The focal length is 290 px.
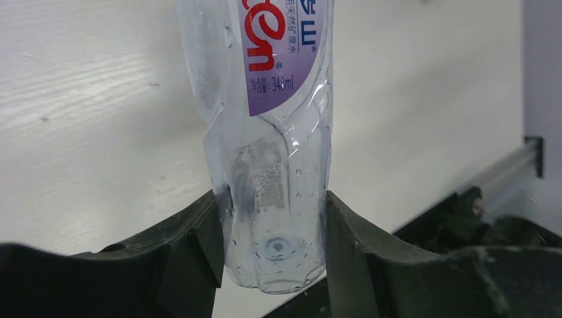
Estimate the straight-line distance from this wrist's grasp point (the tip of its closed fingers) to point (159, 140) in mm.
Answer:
175

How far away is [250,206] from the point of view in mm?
104

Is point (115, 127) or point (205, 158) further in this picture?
point (205, 158)

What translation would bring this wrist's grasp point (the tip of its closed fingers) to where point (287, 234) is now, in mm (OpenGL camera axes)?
(6, -11, 41)

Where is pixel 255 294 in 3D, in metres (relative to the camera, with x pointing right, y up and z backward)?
(-0.037, -0.164, -0.355)

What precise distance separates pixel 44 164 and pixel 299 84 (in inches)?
10.08

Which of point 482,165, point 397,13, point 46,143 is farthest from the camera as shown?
point 482,165

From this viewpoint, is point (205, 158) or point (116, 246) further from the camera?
point (205, 158)

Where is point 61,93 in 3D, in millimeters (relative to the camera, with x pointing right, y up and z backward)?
(-185, 57, -235)

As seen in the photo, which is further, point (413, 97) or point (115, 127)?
point (413, 97)

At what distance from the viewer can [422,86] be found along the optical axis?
16.29 inches

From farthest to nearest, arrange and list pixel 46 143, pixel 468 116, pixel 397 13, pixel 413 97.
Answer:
1. pixel 468 116
2. pixel 413 97
3. pixel 397 13
4. pixel 46 143

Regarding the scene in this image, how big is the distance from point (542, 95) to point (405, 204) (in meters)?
0.377

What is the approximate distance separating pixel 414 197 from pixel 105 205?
0.415 m

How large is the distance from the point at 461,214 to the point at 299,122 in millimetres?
481

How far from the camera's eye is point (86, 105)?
244 mm

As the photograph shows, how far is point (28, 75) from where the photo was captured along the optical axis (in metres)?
0.224

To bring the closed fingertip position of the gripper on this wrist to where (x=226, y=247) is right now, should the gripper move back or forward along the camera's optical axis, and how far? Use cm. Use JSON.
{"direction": "back", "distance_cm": 3.6}

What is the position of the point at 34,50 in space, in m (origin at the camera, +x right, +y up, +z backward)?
(-0.196, 0.087, -0.223)

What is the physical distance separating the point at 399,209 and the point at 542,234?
174 millimetres

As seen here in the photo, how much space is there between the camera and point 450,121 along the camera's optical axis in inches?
17.93

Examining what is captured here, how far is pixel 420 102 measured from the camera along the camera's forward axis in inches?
16.46

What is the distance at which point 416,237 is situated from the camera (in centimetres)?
46.2

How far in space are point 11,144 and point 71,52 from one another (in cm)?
8.7

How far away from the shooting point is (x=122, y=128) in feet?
0.851

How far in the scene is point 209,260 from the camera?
0.100m

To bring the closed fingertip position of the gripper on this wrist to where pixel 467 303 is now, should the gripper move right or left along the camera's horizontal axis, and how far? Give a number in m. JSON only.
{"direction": "right", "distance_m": 0.025}
